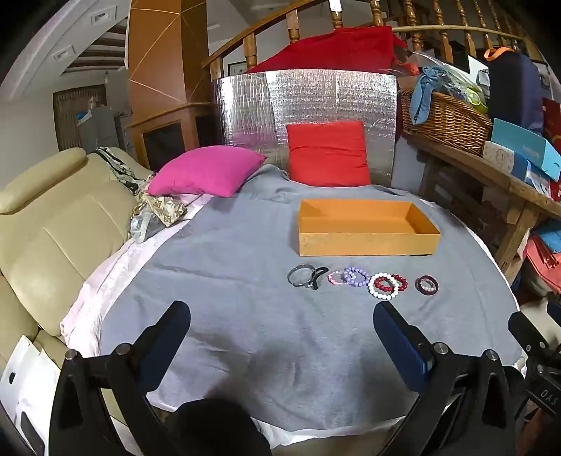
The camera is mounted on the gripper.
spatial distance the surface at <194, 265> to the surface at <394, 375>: 48.9 centimeters
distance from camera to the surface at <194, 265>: 50.5 centimeters
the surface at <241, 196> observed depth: 78.2 centimeters
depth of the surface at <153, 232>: 70.0 centimeters
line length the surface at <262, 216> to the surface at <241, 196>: 15.3 centimeters
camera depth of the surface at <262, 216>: 69.3 centimeters
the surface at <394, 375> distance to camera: 25.1 centimeters
